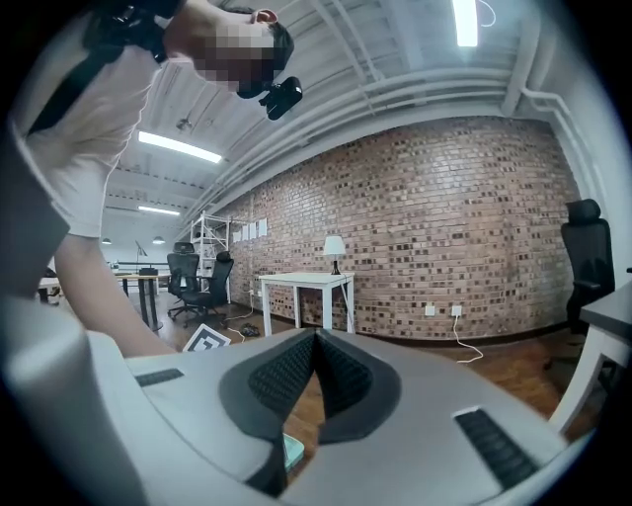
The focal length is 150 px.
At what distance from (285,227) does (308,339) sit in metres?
2.013

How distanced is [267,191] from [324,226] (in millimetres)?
1300

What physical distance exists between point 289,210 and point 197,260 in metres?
1.619

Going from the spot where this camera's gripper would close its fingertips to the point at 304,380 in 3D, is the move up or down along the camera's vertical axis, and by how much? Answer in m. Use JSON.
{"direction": "down", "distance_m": 0.043}

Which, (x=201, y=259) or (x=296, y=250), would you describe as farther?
(x=201, y=259)

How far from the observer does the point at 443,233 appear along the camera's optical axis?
1.065m

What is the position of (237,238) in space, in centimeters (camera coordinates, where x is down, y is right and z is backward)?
(-24.3, -153.7, -273.5)

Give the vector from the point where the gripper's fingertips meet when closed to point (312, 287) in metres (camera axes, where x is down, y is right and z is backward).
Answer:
(0.212, -0.014, -0.964)

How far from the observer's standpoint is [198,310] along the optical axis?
1.770m

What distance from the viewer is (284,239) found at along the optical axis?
2.030m

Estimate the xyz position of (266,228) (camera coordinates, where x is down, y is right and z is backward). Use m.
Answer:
(-0.348, -0.772, -2.251)

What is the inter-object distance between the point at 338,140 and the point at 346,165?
41.2 cm

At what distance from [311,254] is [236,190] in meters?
2.426

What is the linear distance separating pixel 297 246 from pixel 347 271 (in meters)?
0.723

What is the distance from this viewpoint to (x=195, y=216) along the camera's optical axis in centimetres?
419.4

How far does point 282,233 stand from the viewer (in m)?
2.060

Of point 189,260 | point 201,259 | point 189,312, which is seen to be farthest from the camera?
point 201,259

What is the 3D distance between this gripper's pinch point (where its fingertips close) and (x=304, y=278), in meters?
1.205

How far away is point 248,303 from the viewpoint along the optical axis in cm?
245.6

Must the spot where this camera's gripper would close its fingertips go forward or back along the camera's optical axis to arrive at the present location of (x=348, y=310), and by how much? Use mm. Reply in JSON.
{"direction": "forward", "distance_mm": 1242}

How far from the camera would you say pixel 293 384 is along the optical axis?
0.083 meters

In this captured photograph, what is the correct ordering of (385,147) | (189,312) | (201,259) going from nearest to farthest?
1. (385,147)
2. (189,312)
3. (201,259)

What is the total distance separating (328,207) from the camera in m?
1.697

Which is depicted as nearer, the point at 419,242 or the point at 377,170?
the point at 419,242

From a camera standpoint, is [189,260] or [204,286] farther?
[204,286]

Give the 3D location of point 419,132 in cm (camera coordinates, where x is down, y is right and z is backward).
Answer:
(-125.1, 109.9, -113.5)

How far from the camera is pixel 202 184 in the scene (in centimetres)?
298.2
